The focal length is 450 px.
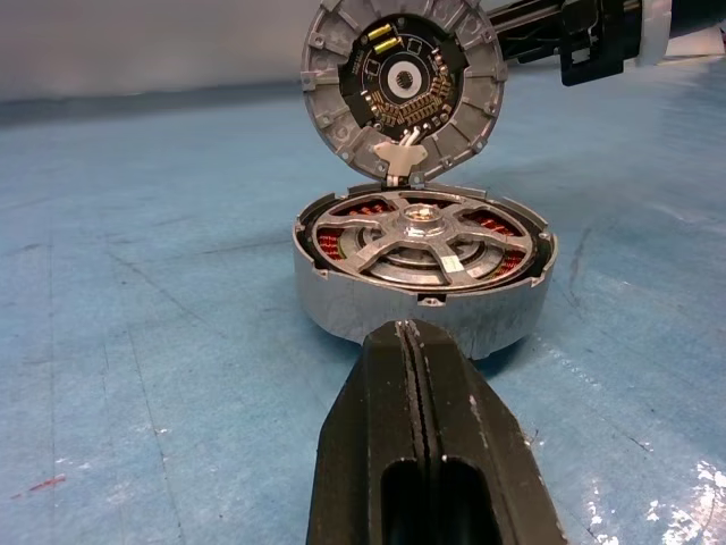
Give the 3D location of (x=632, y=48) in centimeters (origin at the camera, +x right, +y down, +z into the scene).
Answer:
(12.4, -10.6, 20.5)

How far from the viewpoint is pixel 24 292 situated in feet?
0.580

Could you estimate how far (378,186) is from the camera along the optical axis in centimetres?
19.2

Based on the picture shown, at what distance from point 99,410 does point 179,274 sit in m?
0.077

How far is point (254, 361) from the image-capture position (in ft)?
0.493

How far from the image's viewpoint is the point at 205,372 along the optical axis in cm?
14.5

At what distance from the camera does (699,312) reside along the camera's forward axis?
0.184m

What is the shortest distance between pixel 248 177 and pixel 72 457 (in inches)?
8.42

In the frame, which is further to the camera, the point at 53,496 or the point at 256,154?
the point at 256,154

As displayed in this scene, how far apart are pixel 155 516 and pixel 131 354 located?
6.4 centimetres

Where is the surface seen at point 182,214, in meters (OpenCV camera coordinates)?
(-0.100, -0.034, 0.245)

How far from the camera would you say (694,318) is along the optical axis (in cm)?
18.0

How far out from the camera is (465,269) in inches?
5.40

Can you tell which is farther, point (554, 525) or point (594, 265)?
point (594, 265)

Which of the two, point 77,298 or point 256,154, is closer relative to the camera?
point 77,298

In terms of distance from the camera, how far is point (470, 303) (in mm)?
125

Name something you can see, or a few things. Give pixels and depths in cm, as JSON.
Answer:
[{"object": "spoked rotor", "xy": [415, 232], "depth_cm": 15.5}]

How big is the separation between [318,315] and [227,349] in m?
0.041
